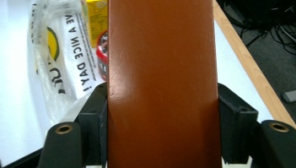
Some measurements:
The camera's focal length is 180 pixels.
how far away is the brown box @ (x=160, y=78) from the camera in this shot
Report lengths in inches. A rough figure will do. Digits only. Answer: 3
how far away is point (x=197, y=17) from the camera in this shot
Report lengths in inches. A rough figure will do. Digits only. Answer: 3
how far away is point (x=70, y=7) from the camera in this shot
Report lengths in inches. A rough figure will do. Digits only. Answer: 14
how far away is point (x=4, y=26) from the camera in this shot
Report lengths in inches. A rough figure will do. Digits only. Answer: 13
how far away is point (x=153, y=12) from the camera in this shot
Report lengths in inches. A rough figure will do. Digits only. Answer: 3
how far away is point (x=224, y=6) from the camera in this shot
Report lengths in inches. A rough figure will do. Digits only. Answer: 59
